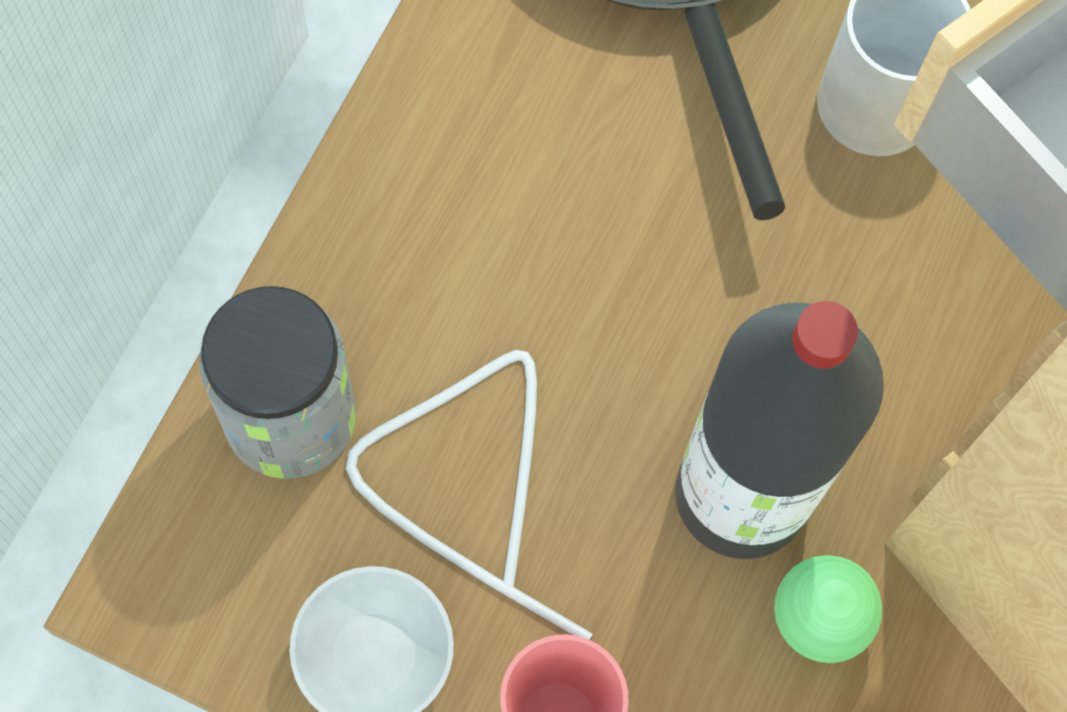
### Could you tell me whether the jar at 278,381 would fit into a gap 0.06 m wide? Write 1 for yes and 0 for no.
0

